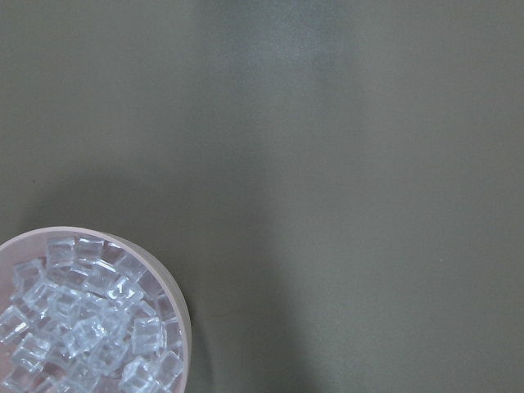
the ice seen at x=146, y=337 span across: 1.0 inches
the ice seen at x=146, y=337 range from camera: 13.1 inches
